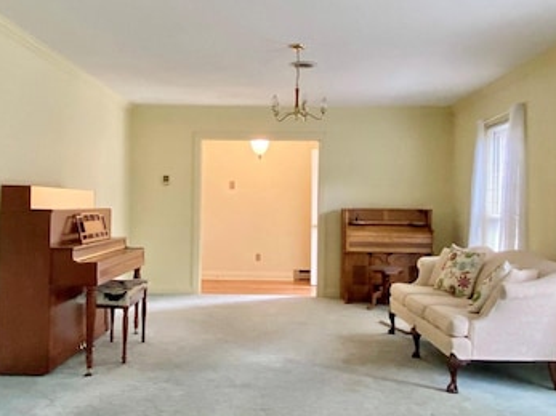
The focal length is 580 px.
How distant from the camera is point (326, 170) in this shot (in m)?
7.21

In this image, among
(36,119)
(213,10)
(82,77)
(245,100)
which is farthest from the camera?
(245,100)

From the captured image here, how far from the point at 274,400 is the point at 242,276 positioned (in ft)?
18.9

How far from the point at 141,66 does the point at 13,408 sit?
117 inches

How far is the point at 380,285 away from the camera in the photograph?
675 centimetres

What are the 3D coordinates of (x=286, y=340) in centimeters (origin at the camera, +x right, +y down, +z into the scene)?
(7, 112, 493)

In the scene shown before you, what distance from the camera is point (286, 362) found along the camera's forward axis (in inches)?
166

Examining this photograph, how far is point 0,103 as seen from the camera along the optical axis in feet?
12.4

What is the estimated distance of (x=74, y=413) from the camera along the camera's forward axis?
312 centimetres

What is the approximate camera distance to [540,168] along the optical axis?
15.3 feet

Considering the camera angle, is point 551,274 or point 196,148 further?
point 196,148

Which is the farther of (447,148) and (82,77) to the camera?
(447,148)

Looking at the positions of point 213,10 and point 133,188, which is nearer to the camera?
point 213,10

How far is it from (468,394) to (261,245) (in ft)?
18.8

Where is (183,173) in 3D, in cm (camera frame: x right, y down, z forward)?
(-118, -43, 725)

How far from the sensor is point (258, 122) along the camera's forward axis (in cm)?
714

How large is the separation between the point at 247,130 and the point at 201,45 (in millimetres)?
2862

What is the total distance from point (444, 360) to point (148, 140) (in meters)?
4.52

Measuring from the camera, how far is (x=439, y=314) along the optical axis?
3.90 metres

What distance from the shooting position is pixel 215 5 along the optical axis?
11.2ft

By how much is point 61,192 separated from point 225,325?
2020mm

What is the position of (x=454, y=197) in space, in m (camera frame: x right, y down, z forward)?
(2.16, -0.13, 7.19)

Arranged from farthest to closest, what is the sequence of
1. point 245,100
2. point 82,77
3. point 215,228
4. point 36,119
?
point 215,228, point 245,100, point 82,77, point 36,119
